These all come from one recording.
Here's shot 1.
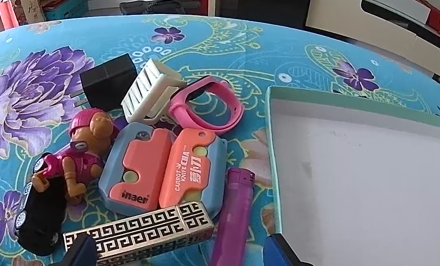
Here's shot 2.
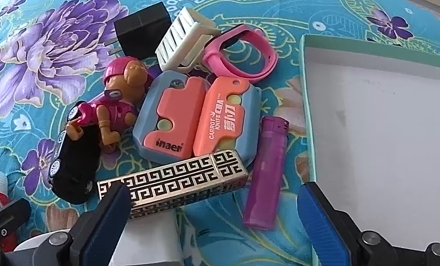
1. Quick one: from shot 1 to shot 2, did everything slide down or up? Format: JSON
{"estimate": "up"}
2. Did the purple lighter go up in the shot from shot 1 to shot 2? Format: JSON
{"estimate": "yes"}
